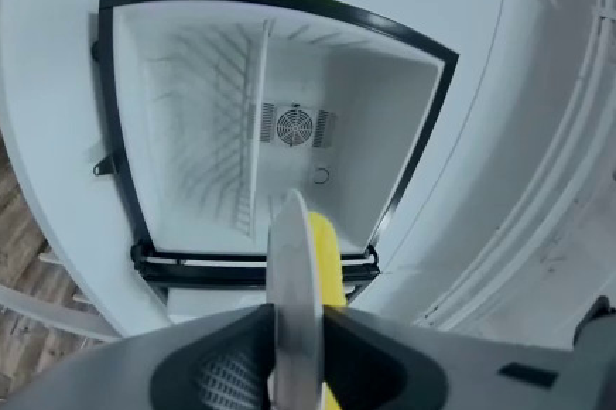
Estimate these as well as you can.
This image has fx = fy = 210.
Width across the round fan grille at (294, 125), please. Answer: 3.2 in.
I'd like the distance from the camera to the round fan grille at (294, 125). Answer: 17.8 in.
